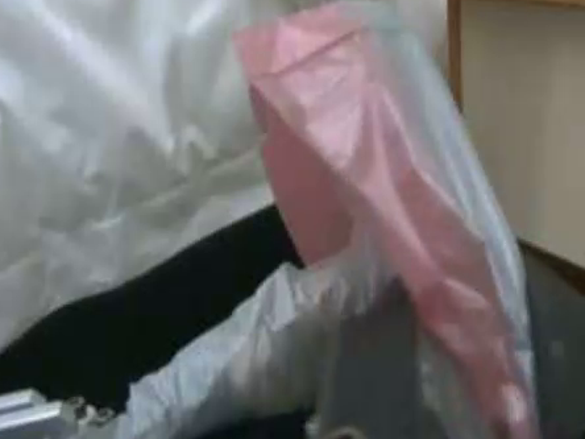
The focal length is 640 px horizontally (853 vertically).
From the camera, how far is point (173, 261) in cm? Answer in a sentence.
The distance from the camera to point (173, 261) comes out to 48.1 cm.
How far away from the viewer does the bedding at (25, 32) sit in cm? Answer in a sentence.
In this image, the depth of the bedding at (25, 32) is roughly 40.7 cm.
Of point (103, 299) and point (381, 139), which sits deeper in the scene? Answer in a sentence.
When point (103, 299) and point (381, 139) are compared by camera distance, the farther is point (103, 299).
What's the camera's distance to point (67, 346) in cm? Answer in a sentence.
From where the picture was taken, point (67, 346) is about 47.4 cm away.
